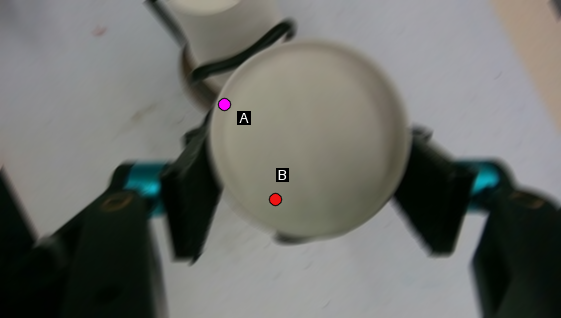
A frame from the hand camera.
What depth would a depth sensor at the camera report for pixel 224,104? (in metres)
0.093 metres
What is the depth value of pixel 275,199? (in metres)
0.091 metres
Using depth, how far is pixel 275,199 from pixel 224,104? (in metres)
0.035 metres
